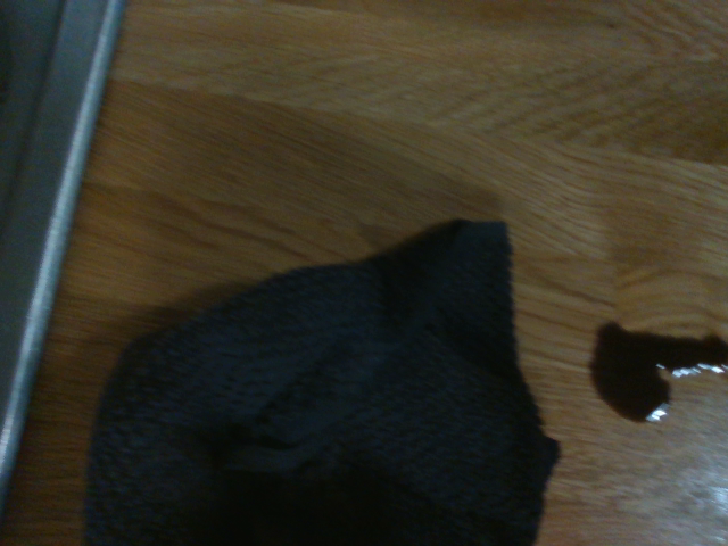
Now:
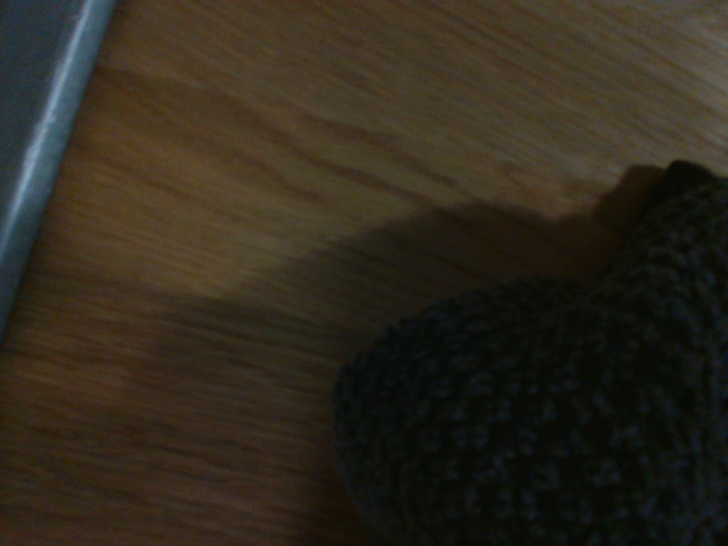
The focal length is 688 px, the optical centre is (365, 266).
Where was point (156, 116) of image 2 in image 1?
[120, 207]
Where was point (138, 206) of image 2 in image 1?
[112, 258]
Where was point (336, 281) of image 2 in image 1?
[225, 292]
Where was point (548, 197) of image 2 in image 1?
[347, 235]
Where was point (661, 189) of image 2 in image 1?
[410, 225]
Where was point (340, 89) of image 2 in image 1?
[224, 183]
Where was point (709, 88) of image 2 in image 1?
[442, 164]
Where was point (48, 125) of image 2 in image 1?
[59, 217]
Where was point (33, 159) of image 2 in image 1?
[53, 238]
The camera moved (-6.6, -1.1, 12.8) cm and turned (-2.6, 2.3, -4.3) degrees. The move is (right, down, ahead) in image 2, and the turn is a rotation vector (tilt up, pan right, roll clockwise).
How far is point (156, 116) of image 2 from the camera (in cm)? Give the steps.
Same point in image 1: (120, 207)
Lens distortion: small
With the camera's turn undone = (120, 207) rotated by (2.6, -2.3, 4.3) degrees = (93, 155)
Parallax in x = 93 - 156 = -63 px
Pixels from centre = 93 - 365 = -272 px
Depth = (focal length · move right - pixels from centre · move ahead) / parallax = (688 · (-6.6) - (-272) · 12.8) / (-63) = (-4540.8 - (-3481.6)) / (-63) = -1059.2 / (-63) = 16.8 cm
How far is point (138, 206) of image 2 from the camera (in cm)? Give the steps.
Same point in image 1: (112, 258)
Lens distortion: small
With the camera's turn undone = (112, 258) rotated by (2.6, -2.3, 4.3) degrees = (82, 206)
Parallax in x = 82 - 138 = -56 px
Pixels from centre = 82 - 365 = -283 px
Depth = (focal length · move right - pixels from centre · move ahead) / parallax = (688 · (-6.6) - (-283) · 12.8) / (-56) = (-4540.8 - (-3622.4)) / (-56) = -918.4 / (-56) = 16.4 cm
